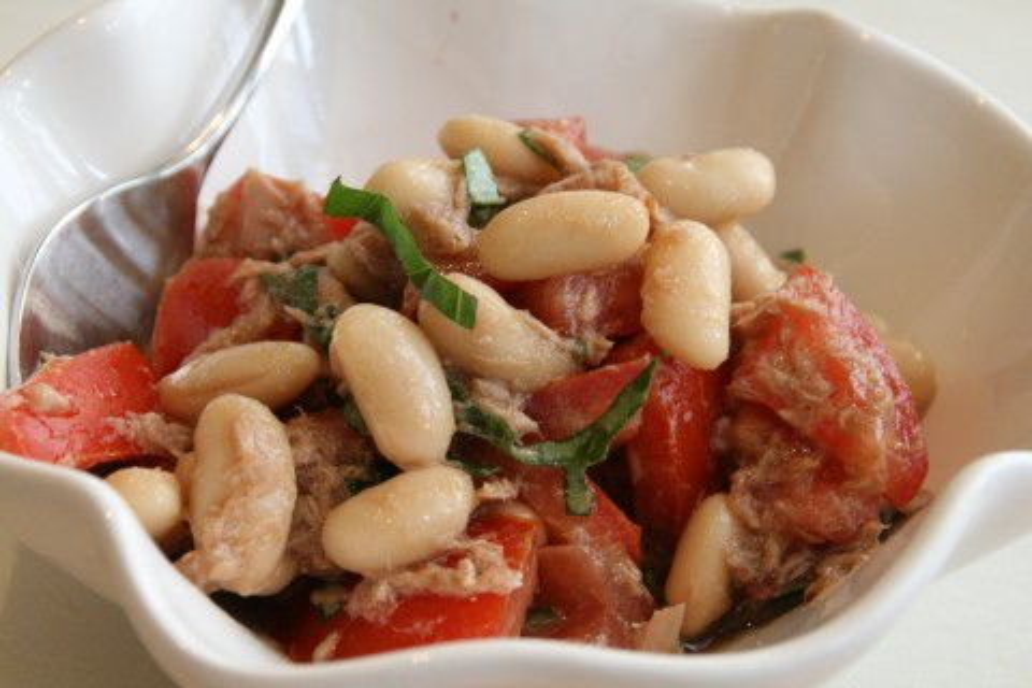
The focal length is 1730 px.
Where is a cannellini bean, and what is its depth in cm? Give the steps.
Position in the image: (239, 497)
Edge pixels: (237, 592), (241, 396)
Size in the image = sqrt((241 - 237)**2 + (592 - 396)**2) = 196 px
True size ~ 1.8 cm
Distance from the camera = focal length * true size / size in the image = 1730 * 1.8 / 196 = 15.9 cm
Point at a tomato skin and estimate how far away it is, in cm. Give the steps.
Position in the image: (433, 607)
Edge pixels: (295, 661), (536, 562)
Size in the image = sqrt((536 - 295)**2 + (661 - 562)**2) = 261 px
True size ~ 2.4 cm
Distance from the camera = focal length * true size / size in the image = 1730 * 2.4 / 261 = 15.9 cm
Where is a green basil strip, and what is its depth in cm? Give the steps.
Position in the image: (564, 448)
Edge pixels: (461, 431), (637, 411)
Size in the image = sqrt((637 - 461)**2 + (431 - 411)**2) = 177 px
True size ~ 1.7 cm
Distance from the camera = focal length * true size / size in the image = 1730 * 1.7 / 177 = 16.6 cm
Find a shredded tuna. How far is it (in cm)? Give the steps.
Position in the image: (437, 581)
Edge pixels: (345, 605), (519, 572)
Size in the image = sqrt((519 - 345)**2 + (605 - 572)**2) = 177 px
True size ~ 1.6 cm
Distance from the camera = focal length * true size / size in the image = 1730 * 1.6 / 177 = 15.6 cm
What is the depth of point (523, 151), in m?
0.195
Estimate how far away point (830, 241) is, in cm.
22.4
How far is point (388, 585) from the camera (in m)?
0.158
